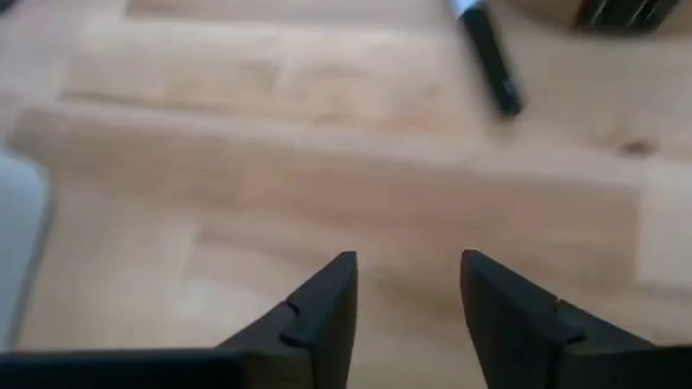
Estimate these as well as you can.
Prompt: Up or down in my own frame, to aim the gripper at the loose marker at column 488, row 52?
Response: up

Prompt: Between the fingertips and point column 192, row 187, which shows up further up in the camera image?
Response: point column 192, row 187

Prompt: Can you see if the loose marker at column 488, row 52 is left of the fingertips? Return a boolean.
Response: false

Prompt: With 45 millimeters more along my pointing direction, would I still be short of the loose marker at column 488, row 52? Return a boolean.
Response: true

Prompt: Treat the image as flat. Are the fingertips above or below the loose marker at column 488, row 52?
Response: below

